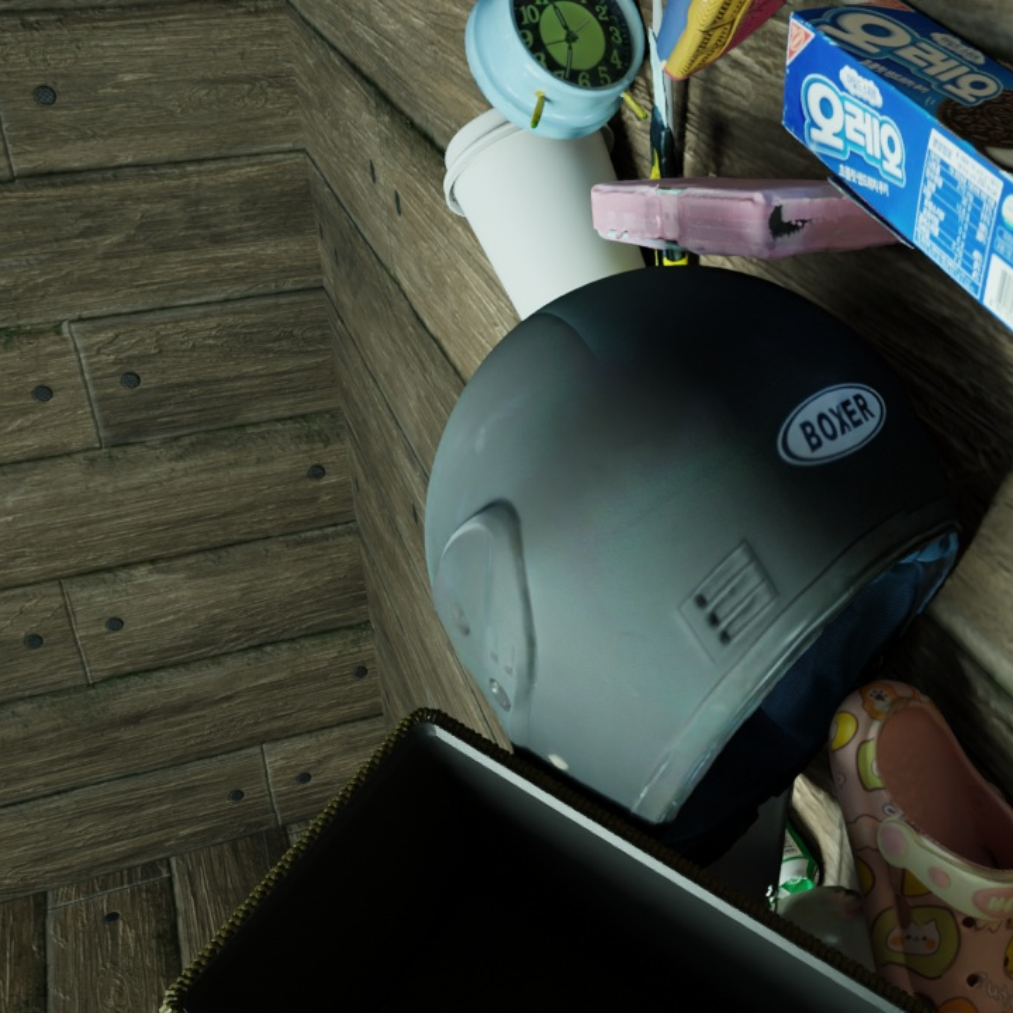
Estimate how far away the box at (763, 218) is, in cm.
68.9
